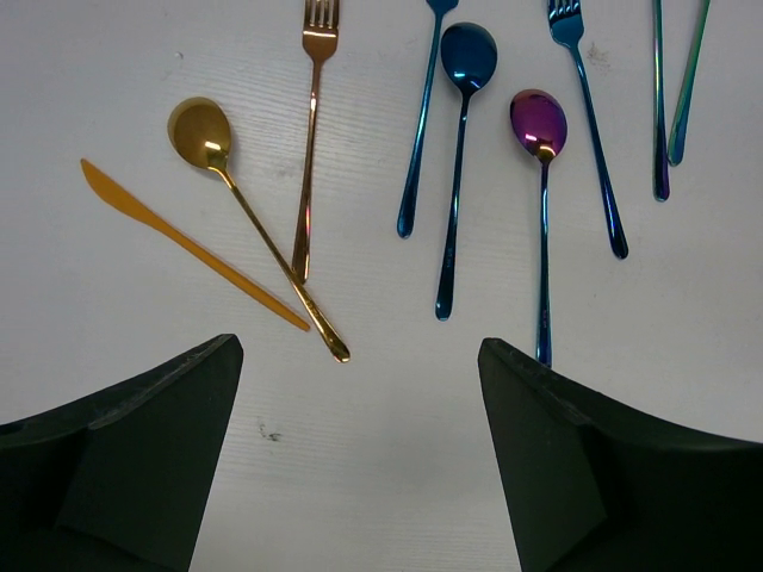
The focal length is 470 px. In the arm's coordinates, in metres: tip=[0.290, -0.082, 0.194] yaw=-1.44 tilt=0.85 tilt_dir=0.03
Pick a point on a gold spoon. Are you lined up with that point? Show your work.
Gold spoon: pixel (197, 125)
Where the gripper would land if lowered straight down: (341, 307)
Offset right in the image ≈ -0.094 m
Offset up in the image ≈ 0.119 m
Image right, in the arm's axes = (cos(yaw), sin(yaw)) = (cos(-1.44), sin(-1.44)) = (0.130, -0.991)
Image up, in the arm's axes = (-sin(yaw), cos(yaw)) = (0.991, 0.130)
Move = offset right × image right + offset up × image up = -0.094 × (0.130, -0.991) + 0.119 × (0.991, 0.130) = (0.106, 0.109) m
Target = tip + move = (0.290, -0.082) + (0.106, 0.109) = (0.396, 0.027) m
Length of the move = √(0.106² + 0.109²) = 0.152 m
Lined up (within 0.02 m)? 0.152 ≥ 0.02, so no
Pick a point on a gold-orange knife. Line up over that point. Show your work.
Gold-orange knife: pixel (107, 190)
Where the gripper would land if lowered straight down: (341, 307)
Offset right in the image ≈ -0.156 m
Offset up in the image ≈ 0.079 m
Image right, in the arm's axes = (cos(yaw), sin(yaw)) = (cos(-1.44), sin(-1.44)) = (0.130, -0.991)
Image up, in the arm's axes = (-sin(yaw), cos(yaw)) = (0.991, 0.130)
Move = offset right × image right + offset up × image up = -0.156 × (0.130, -0.991) + 0.079 × (0.991, 0.130) = (0.058, 0.165) m
Target = tip + move = (0.290, -0.082) + (0.058, 0.165) = (0.348, 0.083) m
Length of the move = √(0.058² + 0.165²) = 0.175 m
Lined up before the move (within 0.02 m)? 0.175 ≥ 0.02, so no
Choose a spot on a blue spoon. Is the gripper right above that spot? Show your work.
Blue spoon: pixel (470, 53)
Where the gripper would land if lowered straight down: (341, 307)
Offset right in the image ≈ 0.085 m
Offset up in the image ≈ 0.170 m
Image right, in the arm's axes = (cos(yaw), sin(yaw)) = (cos(-1.44), sin(-1.44)) = (0.130, -0.991)
Image up, in the arm's axes = (-sin(yaw), cos(yaw)) = (0.991, 0.130)
Move = offset right × image right + offset up × image up = 0.085 × (0.130, -0.991) + 0.170 × (0.991, 0.130) = (0.180, -0.062) m
Target = tip + move = (0.290, -0.082) + (0.180, -0.062) = (0.470, -0.144) m
Length of the move = √(0.180² + (-0.062)²) = 0.190 m
Lined up (within 0.02 m)? 0.190 ≥ 0.02, so no
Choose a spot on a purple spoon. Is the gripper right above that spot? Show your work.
Purple spoon: pixel (539, 122)
Where the gripper would land if lowered straight down: (341, 307)
Offset right in the image ≈ 0.133 m
Offset up in the image ≈ 0.126 m
Image right, in the arm's axes = (cos(yaw), sin(yaw)) = (cos(-1.44), sin(-1.44)) = (0.130, -0.991)
Image up, in the arm's axes = (-sin(yaw), cos(yaw)) = (0.991, 0.130)
Move = offset right × image right + offset up × image up = 0.133 × (0.130, -0.991) + 0.126 × (0.991, 0.130) = (0.142, -0.115) m
Target = tip + move = (0.290, -0.082) + (0.142, -0.115) = (0.432, -0.197) m
Length of the move = √(0.142² + (-0.115)²) = 0.183 m
Lined up (within 0.02 m)? 0.183 ≥ 0.02, so no
